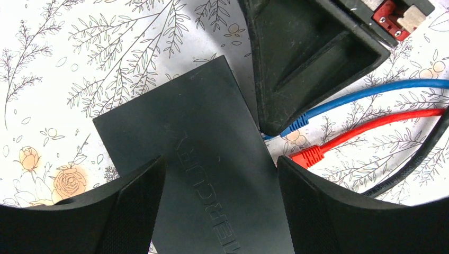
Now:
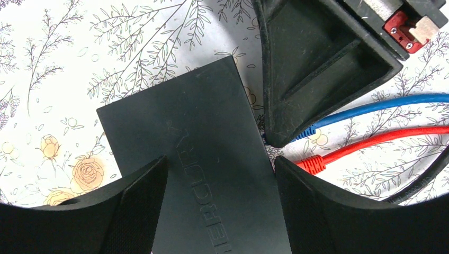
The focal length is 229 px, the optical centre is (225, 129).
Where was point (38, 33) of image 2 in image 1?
[14, 43]
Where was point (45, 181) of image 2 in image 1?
[25, 194]
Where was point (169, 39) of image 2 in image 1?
[148, 47]
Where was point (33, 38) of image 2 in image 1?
[9, 49]
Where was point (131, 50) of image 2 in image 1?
[111, 59]
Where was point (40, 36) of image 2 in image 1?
[17, 47]
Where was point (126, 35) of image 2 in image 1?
[105, 44]
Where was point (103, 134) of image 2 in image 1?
[85, 143]
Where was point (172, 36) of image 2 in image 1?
[151, 44]
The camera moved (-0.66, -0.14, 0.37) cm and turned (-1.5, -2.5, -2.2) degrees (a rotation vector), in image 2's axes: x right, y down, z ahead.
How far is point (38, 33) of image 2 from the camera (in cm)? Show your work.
Same point in image 1: (14, 43)
Lens distortion: small
With the camera's turn undone = (14, 43) rotated by (1.5, 2.5, 2.2) degrees = (33, 32)
Disparity in x = 33 - 38 = -5 px, too small to triangulate
Estimated depth ~ 18.0 cm
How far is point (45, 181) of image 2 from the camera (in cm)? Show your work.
Same point in image 1: (25, 194)
Lens distortion: small
With the camera's turn undone = (25, 194) rotated by (1.5, 2.5, 2.2) degrees = (41, 178)
Disparity in x = 41 - 45 = -4 px, too small to triangulate
Estimated depth ~ 19.0 cm
